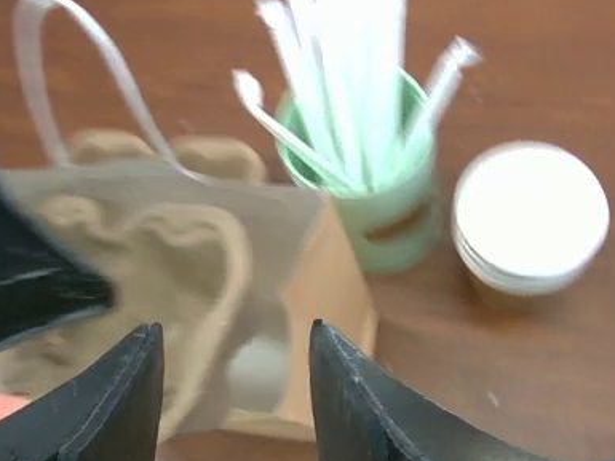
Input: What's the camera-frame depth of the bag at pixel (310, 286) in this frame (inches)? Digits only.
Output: 11.1
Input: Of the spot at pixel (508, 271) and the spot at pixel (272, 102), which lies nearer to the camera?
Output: spot at pixel (508, 271)
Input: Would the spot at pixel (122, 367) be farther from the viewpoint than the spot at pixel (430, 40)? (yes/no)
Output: No
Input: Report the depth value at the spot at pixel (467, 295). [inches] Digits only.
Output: 21.1
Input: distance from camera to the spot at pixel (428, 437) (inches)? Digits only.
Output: 3.2
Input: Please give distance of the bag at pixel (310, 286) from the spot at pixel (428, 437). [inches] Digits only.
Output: 7.9
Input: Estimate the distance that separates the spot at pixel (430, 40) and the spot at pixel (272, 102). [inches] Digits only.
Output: 6.5
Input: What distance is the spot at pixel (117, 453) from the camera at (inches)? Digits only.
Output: 3.5
